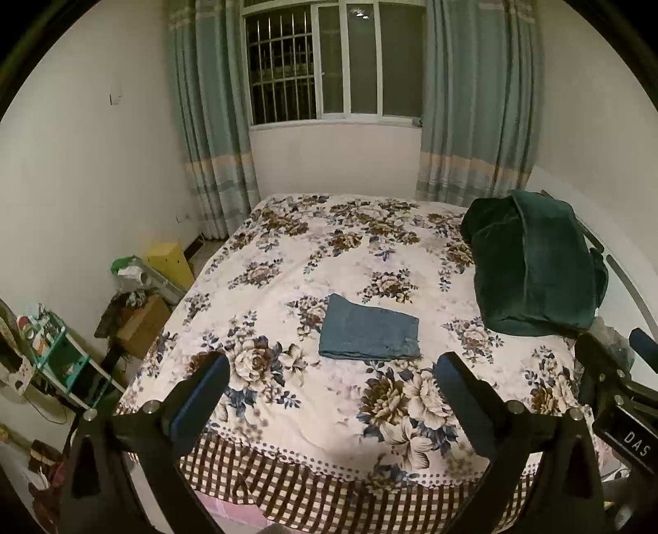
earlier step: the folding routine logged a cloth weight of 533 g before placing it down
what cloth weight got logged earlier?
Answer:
533 g
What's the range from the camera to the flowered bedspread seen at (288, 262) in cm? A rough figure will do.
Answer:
107 centimeters.
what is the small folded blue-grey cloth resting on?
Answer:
it's lying on the flowered cover of the bed.
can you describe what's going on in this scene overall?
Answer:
it's a bedroom seen from above the foot of a bed, with black robot grippers reaching in from both sides. the bed has a floral cover with a folded cloth in the middle and a dark green bundle of fabric on the right. behind it there's a window with curtains on both sides, and some clutter sits on the floor to the left.
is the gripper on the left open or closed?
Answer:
the left gripper is open.
